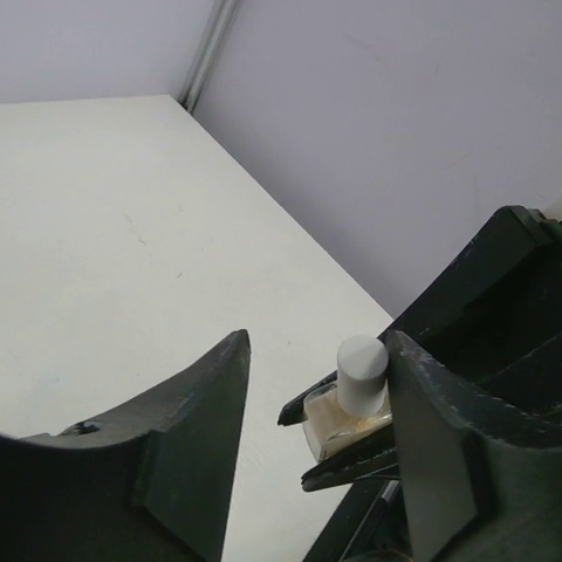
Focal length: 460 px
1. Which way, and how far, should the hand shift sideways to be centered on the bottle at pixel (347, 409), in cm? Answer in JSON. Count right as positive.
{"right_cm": 1.1}
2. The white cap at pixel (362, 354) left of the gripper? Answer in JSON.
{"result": false}
